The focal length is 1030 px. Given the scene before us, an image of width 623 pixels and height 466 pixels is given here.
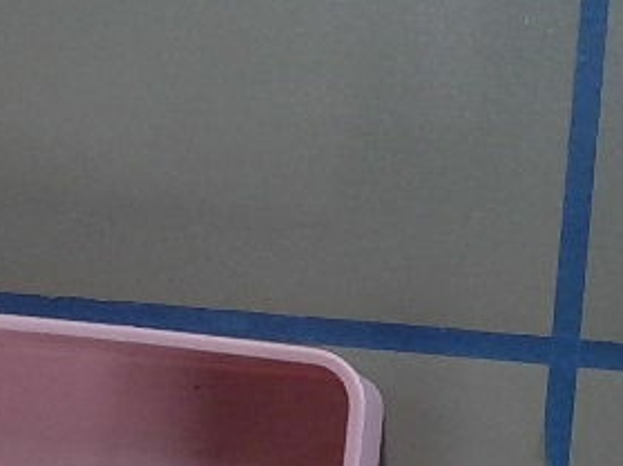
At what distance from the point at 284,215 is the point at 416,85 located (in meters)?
0.068

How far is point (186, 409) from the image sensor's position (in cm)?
38.4

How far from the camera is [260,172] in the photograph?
1.287 feet

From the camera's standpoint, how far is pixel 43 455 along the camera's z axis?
0.393 metres

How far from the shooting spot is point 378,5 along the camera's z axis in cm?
39.1

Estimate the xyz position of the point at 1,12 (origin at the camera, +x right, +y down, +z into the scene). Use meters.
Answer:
(-0.117, -0.084, 0.421)

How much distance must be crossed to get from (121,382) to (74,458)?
0.107 feet

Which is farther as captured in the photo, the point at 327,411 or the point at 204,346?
the point at 327,411

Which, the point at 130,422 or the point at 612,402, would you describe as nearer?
the point at 612,402

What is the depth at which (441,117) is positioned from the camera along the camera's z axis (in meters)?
0.381

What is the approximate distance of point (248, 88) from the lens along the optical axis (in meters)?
0.397

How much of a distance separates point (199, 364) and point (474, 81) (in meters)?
0.145

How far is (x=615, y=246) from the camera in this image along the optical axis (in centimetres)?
36.2

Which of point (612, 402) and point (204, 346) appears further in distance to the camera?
point (612, 402)

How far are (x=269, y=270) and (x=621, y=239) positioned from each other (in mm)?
130

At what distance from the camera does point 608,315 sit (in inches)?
14.16

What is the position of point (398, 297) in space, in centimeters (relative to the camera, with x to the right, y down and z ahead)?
(3.2, 2.4, 37.6)

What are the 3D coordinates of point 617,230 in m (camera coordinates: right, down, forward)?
(0.110, -0.001, 0.363)

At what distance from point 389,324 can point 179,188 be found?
0.309 feet

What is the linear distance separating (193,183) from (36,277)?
0.069 metres

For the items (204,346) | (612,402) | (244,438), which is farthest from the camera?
(244,438)

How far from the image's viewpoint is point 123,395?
1.279ft

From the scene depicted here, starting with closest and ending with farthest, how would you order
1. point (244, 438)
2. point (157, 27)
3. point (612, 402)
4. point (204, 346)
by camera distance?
point (204, 346)
point (612, 402)
point (244, 438)
point (157, 27)
